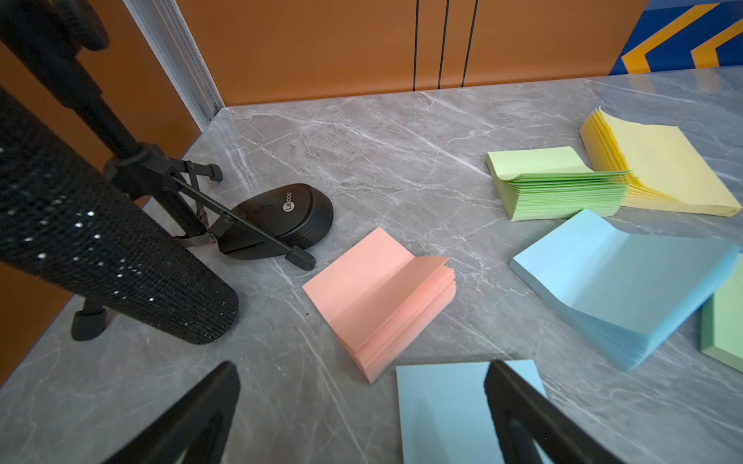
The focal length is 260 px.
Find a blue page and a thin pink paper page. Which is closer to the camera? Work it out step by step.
Blue page: at (447, 427), depth ≈ 12.8 cm
Thin pink paper page: at (377, 256), depth ≈ 19.5 cm
Compare the depths: 12.8 < 19.5
Closer to the camera: blue page
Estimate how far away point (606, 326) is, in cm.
13.7
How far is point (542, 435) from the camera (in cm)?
7.1
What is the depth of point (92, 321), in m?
0.182
